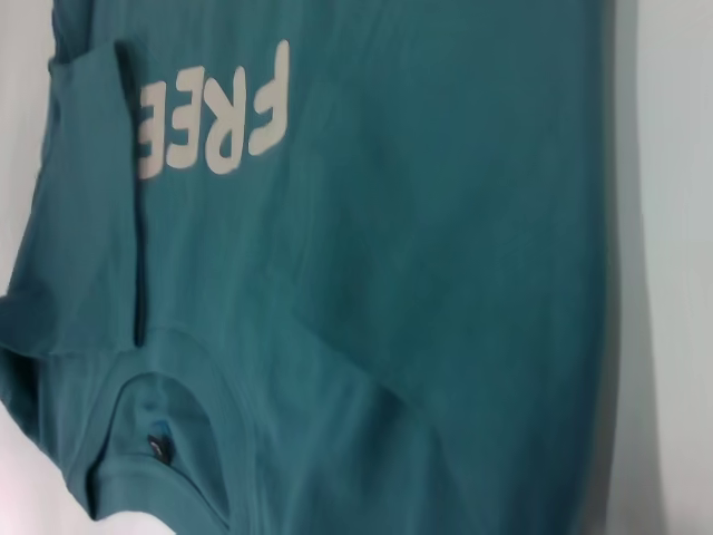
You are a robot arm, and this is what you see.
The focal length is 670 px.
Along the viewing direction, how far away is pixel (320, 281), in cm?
That's 27.6 cm.
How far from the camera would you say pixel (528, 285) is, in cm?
Around 21.1 cm.
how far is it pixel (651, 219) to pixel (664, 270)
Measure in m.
My estimate is 0.015 m.
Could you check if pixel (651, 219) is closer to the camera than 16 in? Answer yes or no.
yes
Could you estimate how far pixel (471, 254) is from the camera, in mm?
It's 227 mm away.
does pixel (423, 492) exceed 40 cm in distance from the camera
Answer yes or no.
no
